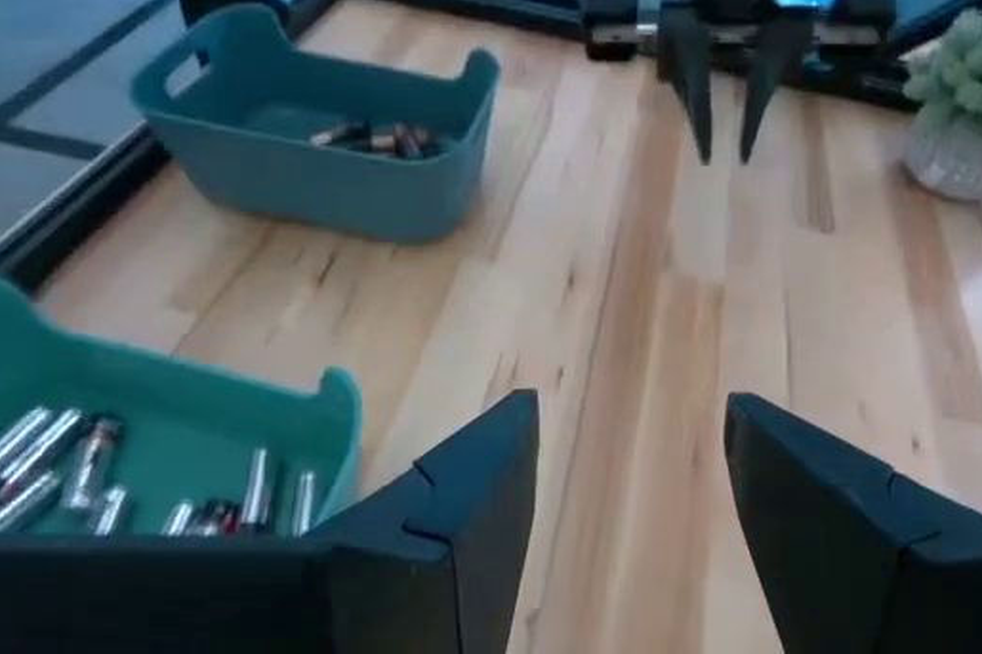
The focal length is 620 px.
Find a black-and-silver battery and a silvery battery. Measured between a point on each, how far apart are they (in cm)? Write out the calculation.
Black-and-silver battery: at (86, 481), depth ≈ 28.4 cm
Silvery battery: at (61, 435), depth ≈ 29.7 cm
Offset in the image plane ≈ 2.9 cm
Depth offset = 29.7 − 28.4 = 1.3 cm
Total distance = √(offset in the image plane² + depth offset²) = √(2.9² + 1.3²) = 3.2 cm
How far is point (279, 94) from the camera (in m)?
0.464
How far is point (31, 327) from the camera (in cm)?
30.5
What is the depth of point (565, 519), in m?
0.297
